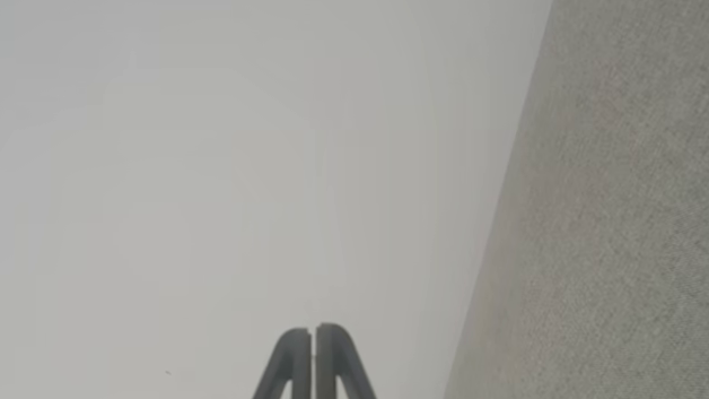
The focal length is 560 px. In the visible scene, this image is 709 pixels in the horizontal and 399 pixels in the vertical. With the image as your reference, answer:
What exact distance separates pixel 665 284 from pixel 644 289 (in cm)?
1.3

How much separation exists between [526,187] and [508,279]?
0.201 ft

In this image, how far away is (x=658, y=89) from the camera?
22.3 cm

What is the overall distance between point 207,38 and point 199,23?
0.01 metres

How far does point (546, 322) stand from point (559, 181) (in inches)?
2.90

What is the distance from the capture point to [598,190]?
0.26 m

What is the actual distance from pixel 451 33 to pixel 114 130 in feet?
1.06

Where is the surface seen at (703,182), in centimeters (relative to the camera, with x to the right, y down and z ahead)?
(11.4, -0.5, 19.2)

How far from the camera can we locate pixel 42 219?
20.87 inches

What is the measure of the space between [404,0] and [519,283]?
28.6 cm

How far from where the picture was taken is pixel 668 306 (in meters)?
0.20

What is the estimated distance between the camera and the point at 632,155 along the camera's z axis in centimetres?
23.4

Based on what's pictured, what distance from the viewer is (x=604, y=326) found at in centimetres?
24.2

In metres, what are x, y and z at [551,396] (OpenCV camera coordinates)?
(0.099, 0.099, 0.282)

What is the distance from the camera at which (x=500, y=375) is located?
1.172 ft

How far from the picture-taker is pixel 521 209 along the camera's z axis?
0.35 m

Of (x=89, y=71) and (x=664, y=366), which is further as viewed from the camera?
(x=89, y=71)

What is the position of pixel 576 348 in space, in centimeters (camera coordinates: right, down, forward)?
(10.3, 7.0, 26.3)

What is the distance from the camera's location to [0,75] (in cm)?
47.7
